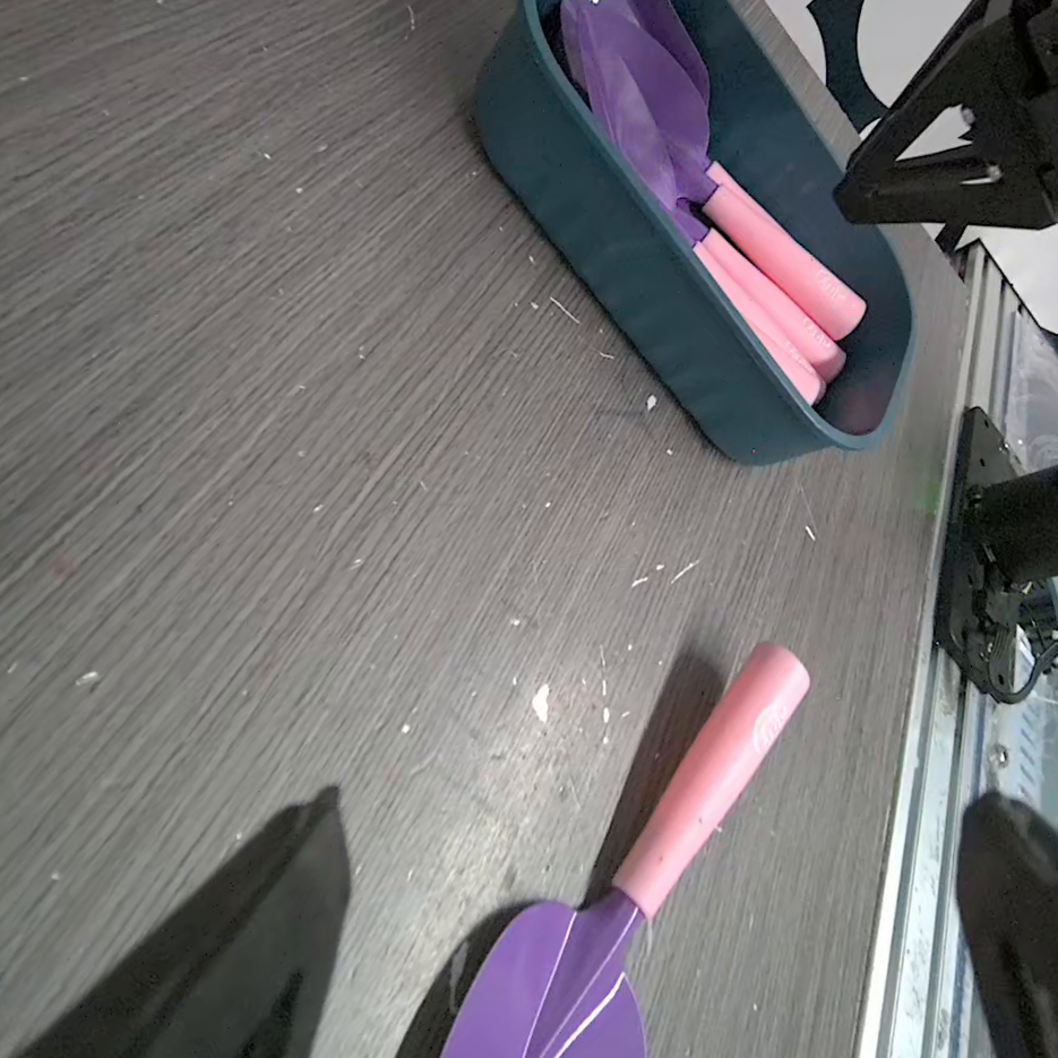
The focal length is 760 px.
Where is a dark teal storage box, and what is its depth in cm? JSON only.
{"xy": [555, 158], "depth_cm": 30.4}
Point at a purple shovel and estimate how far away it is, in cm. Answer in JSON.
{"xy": [547, 1046], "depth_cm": 22.3}
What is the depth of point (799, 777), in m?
0.335
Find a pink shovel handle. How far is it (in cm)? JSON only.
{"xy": [766, 691], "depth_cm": 28.7}
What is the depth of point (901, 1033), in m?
0.322
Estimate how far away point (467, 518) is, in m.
0.269
